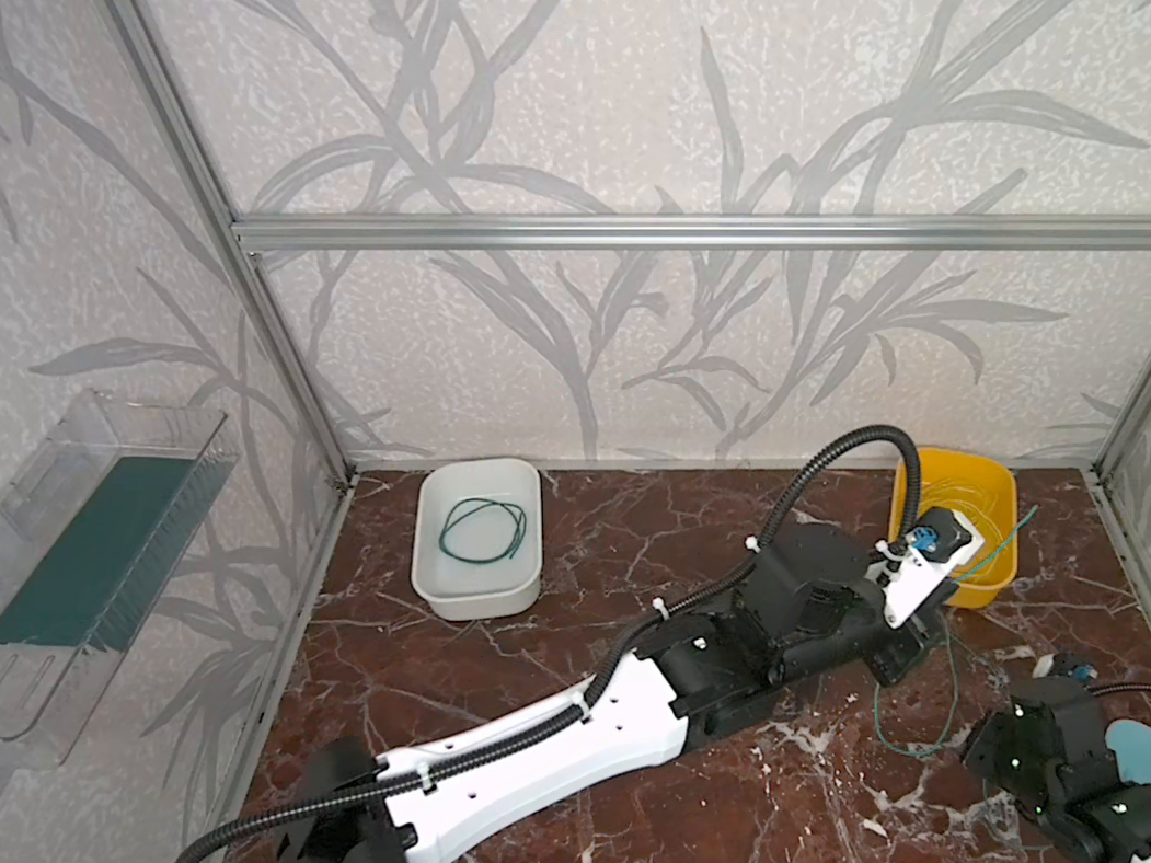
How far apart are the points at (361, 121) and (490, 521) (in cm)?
52.6
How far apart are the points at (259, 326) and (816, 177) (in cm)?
72.5
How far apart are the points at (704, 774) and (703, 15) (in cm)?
80.7
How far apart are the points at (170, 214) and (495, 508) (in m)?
0.51
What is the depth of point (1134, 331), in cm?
110.3
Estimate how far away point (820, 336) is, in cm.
111.5
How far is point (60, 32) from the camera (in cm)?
72.9
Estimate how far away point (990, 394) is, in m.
1.20
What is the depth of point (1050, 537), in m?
1.16
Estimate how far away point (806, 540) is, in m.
0.53
